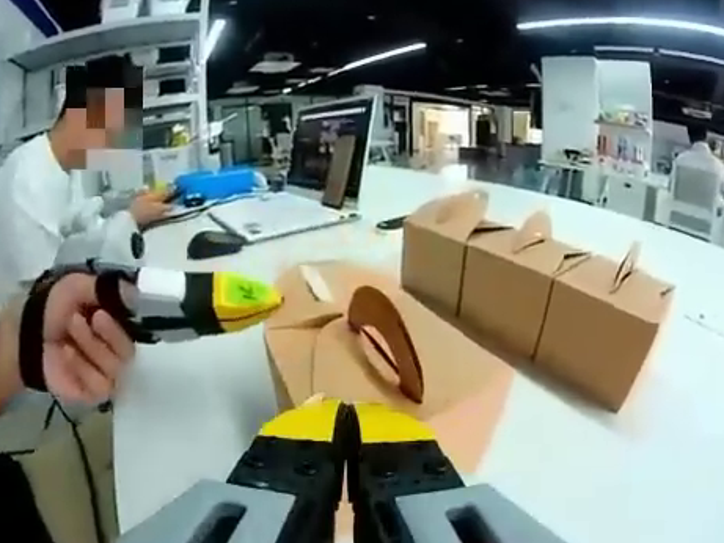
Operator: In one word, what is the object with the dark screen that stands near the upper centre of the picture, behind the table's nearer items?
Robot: Laptop
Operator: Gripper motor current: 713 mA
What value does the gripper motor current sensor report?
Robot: The gripper motor current sensor reports 713 mA.
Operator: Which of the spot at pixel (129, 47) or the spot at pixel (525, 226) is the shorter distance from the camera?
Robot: Weighing the spot at pixel (129, 47) against the spot at pixel (525, 226) for camera distance, the nearer is the spot at pixel (525, 226).
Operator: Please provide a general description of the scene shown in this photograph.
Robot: The photograph shows a white table in an open office or laboratory space, with several brown cardboard boxes with handles standing on it. A hand on the left holds a device with a yellow tip, and a black and yellow gripper extends into view from the bottom edge. A person in a white shirt sits on the left, and shelves and other furniture are visible in the background.
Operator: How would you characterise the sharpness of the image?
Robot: The image is somewhat soft, with fine details appearing blurred.
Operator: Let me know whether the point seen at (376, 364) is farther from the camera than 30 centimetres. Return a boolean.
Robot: false
